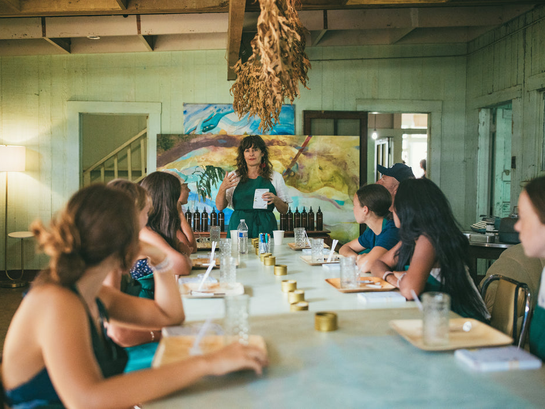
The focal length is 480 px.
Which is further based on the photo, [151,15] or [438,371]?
[151,15]

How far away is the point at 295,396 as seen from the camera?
1190 mm

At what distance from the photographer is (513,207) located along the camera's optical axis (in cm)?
516

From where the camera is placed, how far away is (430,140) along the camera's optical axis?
6491mm

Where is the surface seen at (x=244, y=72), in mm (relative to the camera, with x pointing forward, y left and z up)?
(3167, 186, 865)

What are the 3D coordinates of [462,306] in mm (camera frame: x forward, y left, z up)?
(2169, -851, -457)

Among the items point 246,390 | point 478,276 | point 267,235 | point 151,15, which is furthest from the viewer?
point 478,276

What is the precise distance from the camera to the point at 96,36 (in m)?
5.36

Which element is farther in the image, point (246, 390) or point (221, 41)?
point (221, 41)

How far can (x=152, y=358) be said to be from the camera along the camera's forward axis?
6.83ft

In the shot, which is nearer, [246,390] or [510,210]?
[246,390]

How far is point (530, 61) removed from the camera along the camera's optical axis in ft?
16.7

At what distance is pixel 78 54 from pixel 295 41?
457 centimetres

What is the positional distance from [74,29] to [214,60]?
1.76 metres

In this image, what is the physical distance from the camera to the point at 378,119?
10.0 m

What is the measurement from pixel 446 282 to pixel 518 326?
338 mm

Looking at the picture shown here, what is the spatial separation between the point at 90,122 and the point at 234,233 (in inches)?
249

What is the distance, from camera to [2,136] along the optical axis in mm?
6286

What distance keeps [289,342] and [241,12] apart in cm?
247

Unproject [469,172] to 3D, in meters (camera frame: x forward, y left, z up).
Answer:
(6.43, -2.62, 0.43)

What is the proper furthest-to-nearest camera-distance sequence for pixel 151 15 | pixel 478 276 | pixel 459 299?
1. pixel 478 276
2. pixel 151 15
3. pixel 459 299

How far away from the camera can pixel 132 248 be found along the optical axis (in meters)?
1.38

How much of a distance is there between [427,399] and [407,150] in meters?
10.5
